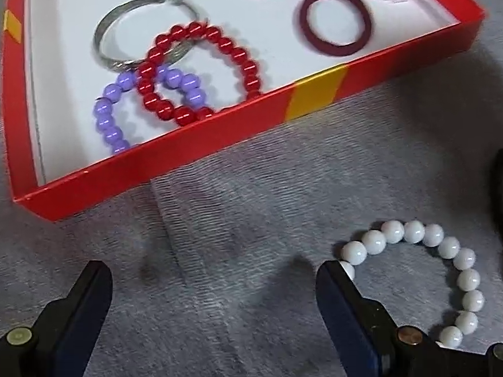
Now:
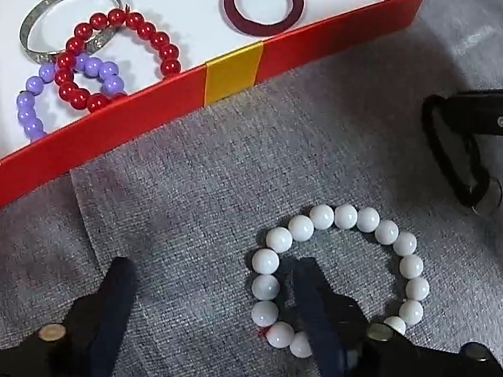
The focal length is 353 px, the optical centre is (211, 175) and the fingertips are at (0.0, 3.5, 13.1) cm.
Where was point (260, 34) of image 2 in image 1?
[335, 53]
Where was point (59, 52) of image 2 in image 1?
[139, 62]
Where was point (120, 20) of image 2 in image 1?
[199, 33]
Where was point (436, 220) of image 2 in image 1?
[493, 238]
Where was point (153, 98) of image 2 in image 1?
[240, 114]
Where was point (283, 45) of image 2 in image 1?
[359, 67]
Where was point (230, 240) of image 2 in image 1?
[311, 254]
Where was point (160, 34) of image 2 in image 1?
[240, 50]
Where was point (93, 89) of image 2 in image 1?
[176, 101]
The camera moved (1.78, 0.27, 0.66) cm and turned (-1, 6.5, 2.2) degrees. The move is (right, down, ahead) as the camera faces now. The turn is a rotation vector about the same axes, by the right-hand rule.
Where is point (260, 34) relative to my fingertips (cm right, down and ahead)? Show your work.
Same point in image 1: (335, 53)
Lens distortion: too large to triangulate
Depth ≈ 16.5 cm
Right of the camera ≈ 2.5 cm
Down from the camera ≈ -7.1 cm
Offset = (right, down, depth) - fingertips = (2.5, -7.1, 16.5) - (0.0, 3.5, 13.1) = (2.5, -10.6, 3.4) cm
Is that point where the fingertips would close? no
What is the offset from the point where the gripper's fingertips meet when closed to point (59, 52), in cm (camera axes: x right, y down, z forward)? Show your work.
Same point in image 1: (139, 62)
Lens distortion: too large to triangulate
Depth ≈ 16.0 cm
Right of the camera ≈ -7.7 cm
Down from the camera ≈ -6.3 cm
Offset = (right, down, depth) - fingertips = (-7.7, -6.3, 16.0) - (0.0, 3.5, 13.1) = (-7.7, -9.8, 2.9) cm
Is that point where the fingertips would close? no
